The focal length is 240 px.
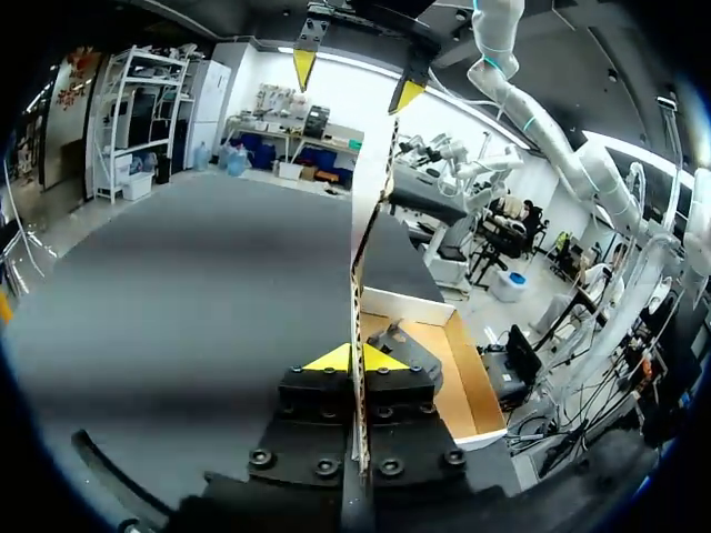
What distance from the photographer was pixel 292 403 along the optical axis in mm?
70

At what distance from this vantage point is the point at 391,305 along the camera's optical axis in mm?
296

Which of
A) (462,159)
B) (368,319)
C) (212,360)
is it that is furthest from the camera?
(462,159)

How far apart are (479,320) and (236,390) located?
2038mm

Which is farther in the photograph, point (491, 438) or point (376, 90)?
point (376, 90)

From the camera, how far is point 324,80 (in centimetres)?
367.8

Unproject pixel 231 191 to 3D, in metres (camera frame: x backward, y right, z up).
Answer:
(-0.546, -0.337, 0.185)

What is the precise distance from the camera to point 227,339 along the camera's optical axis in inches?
7.97

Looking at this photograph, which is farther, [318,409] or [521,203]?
[521,203]

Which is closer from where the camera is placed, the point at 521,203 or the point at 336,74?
the point at 336,74

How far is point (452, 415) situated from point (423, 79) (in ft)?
1.087

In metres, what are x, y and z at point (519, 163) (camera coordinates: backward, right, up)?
(-1.128, 1.019, 0.610)

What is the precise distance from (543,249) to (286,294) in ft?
24.093

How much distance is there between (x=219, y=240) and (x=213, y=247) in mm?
25

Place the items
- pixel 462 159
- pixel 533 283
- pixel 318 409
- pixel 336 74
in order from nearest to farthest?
pixel 318 409
pixel 462 159
pixel 533 283
pixel 336 74

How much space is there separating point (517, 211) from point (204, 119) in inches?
264.81

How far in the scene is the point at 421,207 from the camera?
1384 millimetres

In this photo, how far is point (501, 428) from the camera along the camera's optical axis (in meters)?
0.158

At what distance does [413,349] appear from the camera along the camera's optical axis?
0.237 metres

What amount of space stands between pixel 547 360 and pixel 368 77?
5340 millimetres

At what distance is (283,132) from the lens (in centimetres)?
383.7

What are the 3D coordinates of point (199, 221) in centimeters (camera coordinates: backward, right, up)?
(-37.3, -30.3, 7.5)

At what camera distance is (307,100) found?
388.2cm
